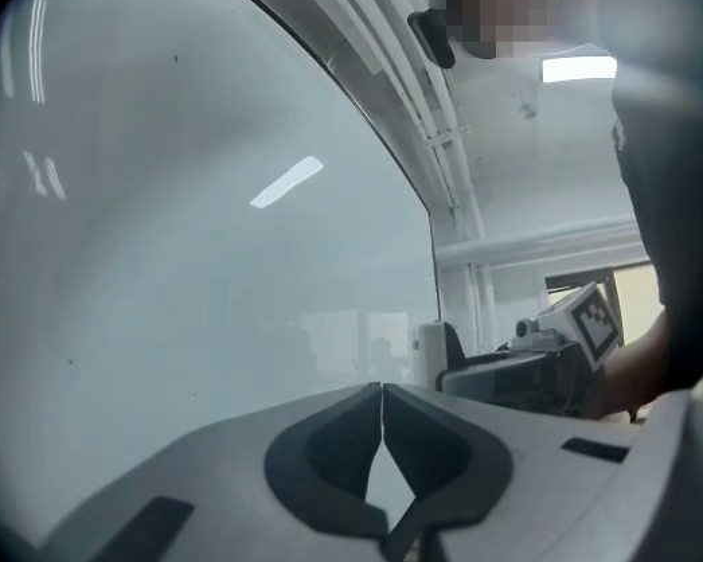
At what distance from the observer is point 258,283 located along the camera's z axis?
183 millimetres

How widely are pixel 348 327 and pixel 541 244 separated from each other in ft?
6.801

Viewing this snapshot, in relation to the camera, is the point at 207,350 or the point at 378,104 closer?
the point at 207,350

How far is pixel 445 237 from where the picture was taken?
2.263 meters

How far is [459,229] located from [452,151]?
0.889 meters

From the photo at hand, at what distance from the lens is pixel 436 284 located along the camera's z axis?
2.197 ft

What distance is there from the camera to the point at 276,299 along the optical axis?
0.637ft

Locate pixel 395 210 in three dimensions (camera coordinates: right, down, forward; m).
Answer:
(0.107, -0.176, 0.478)

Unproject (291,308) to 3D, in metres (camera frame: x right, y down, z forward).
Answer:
(-0.062, 0.028, 0.205)

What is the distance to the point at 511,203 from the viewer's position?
6.117 ft

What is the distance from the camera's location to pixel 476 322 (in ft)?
5.965

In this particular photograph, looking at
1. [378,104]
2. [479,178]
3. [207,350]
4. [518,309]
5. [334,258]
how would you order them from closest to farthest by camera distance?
[207,350] → [334,258] → [378,104] → [518,309] → [479,178]

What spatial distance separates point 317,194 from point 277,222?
84 millimetres

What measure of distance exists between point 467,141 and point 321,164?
2540mm

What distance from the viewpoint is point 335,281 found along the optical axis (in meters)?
0.264

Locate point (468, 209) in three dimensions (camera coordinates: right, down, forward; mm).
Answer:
(1227, -783, 1873)

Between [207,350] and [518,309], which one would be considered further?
[518,309]

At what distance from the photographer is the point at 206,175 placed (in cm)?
15.1

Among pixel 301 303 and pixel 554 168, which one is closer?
pixel 301 303

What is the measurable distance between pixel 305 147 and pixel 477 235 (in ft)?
6.584

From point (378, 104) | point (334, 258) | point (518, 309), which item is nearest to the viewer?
point (334, 258)

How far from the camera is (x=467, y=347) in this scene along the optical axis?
1.872m

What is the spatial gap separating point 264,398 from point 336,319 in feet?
0.407
